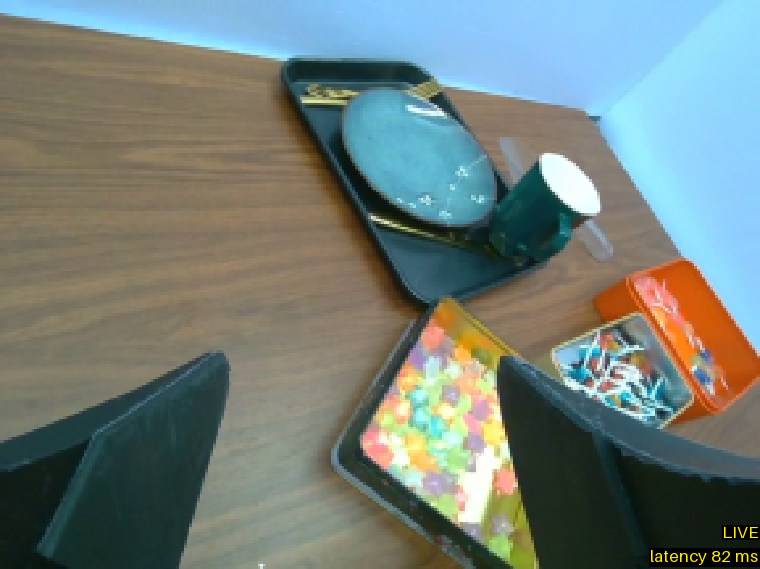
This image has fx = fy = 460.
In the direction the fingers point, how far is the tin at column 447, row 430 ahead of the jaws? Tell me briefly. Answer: 95 mm from the fingertips.
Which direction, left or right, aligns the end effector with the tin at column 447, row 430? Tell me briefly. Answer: Going by the photo, right.
